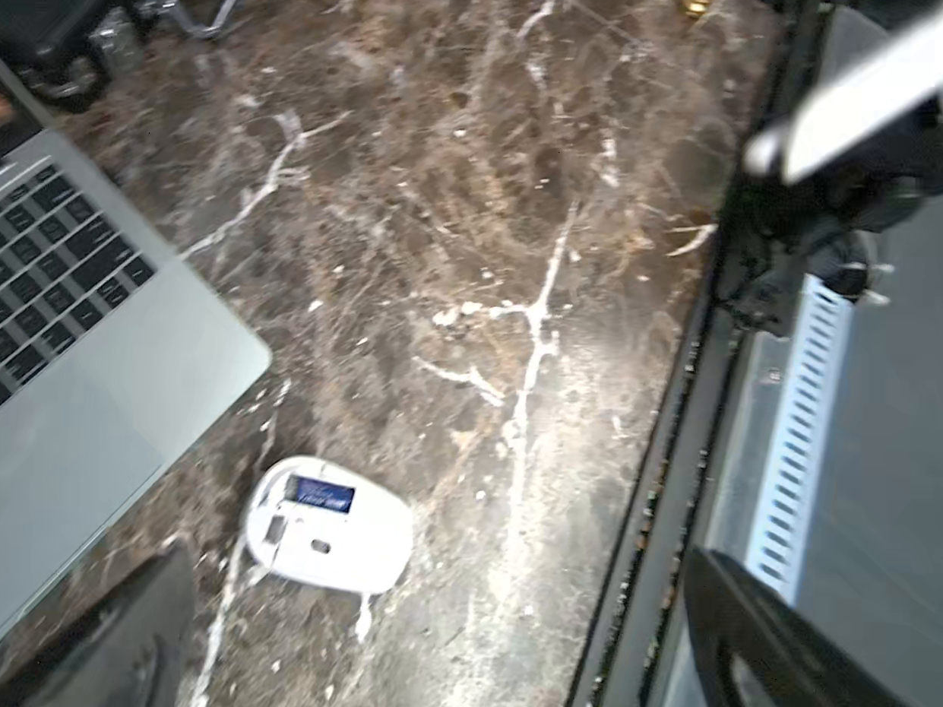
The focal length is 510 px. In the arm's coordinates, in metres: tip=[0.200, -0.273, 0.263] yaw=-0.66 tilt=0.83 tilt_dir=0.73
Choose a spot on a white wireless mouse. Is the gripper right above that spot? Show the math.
White wireless mouse: at (329, 529)
Going straight down, the gripper lands at: (363, 509)
Offset right in the image ≈ -0.019 m
Offset up in the image ≈ -0.010 m
Image right, in the arm's axes = (cos(yaw), sin(yaw)) = (cos(-0.66), sin(-0.66)) = (0.790, -0.613)
Image up, in the arm's axes = (-sin(yaw), cos(yaw)) = (0.613, 0.790)
Move = offset right × image right + offset up × image up = -0.019 × (0.790, -0.613) + (-0.010) × (0.613, 0.790) = (-0.021, 0.004) m
Target = tip + move = (0.200, -0.273) + (-0.021, 0.004) = (0.179, -0.269) m
Length of the move = √((-0.021)² + 0.004²) = 0.021 m
Lined up (within 0.02 m)? 0.021 ≥ 0.02, so no
